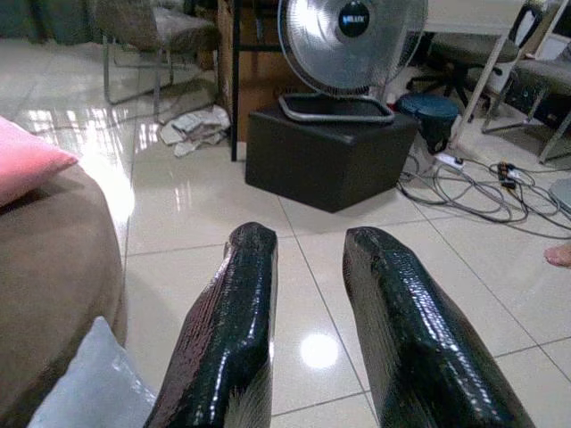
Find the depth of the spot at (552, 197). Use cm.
Approx. 141.9 cm

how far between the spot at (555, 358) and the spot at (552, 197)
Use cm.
Approx. 76.7 cm

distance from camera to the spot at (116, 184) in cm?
Approx. 125.1 cm

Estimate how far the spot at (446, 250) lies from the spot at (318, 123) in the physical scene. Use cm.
Approx. 57.1 cm

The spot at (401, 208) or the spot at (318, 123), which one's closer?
The spot at (318, 123)

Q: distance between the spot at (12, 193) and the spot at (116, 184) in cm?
Approx. 68.1 cm

